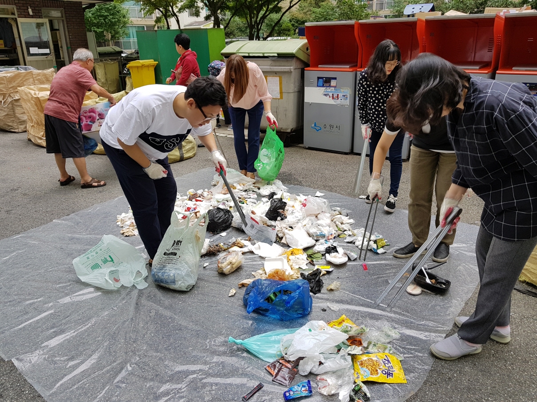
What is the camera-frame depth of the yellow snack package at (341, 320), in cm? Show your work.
Opposite edges: (327, 322), (355, 324)
Real size across the line of sight: about 16.9 cm
Apparent size = sqrt((355 - 327)^2 + (324 - 322)^2) = 28 px
Focal length: about 400 px
Distance from the camera = focal length * real size / apparent size = 400 * 16.9 / 28 = 241.4 cm
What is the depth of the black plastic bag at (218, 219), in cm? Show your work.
Opposite edges: (219, 207), (219, 233)
Real size across the line of sight: about 24.4 cm
Apparent size = 233 - 207 = 26 px
Distance from the camera = focal length * real size / apparent size = 400 * 24.4 / 26 = 375.4 cm
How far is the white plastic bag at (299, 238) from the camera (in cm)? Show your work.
Opposite edges: (286, 240), (315, 240)
Real size across the line of sight: about 24.9 cm
Apparent size = 315 - 286 = 29 px
Distance from the camera = focal length * real size / apparent size = 400 * 24.9 / 29 = 343.4 cm
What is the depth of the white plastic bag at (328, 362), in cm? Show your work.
Opposite edges: (298, 369), (350, 357)
Real size across the line of sight: about 28.2 cm
Apparent size = sqrt((350 - 298)^2 + (369 - 357)^2) = 53 px
Distance from the camera = focal length * real size / apparent size = 400 * 28.2 / 53 = 212.8 cm
